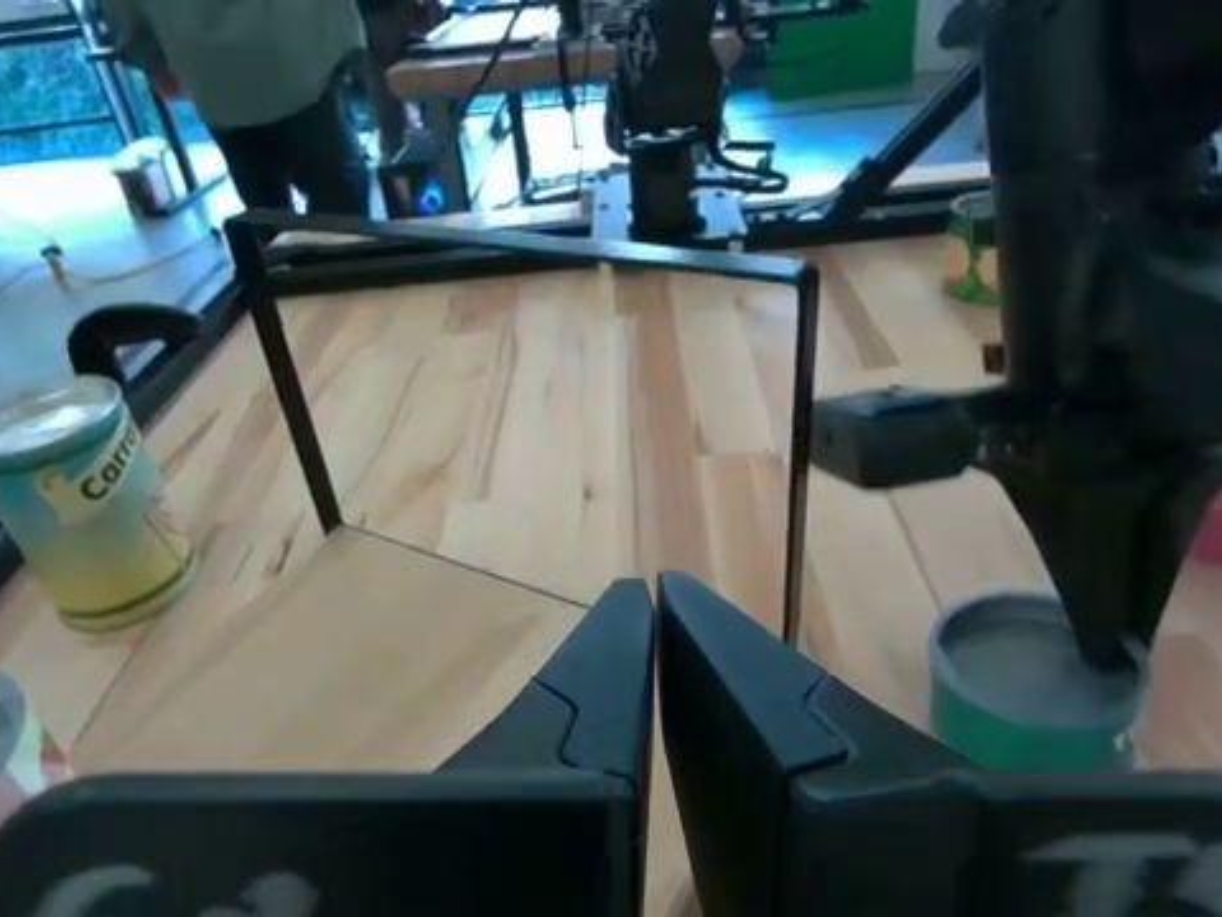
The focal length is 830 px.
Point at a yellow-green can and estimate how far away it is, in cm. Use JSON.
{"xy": [49, 447], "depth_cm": 33.9}
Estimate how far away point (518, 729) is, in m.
0.066
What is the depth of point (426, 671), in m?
0.285
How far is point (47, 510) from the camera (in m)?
0.348
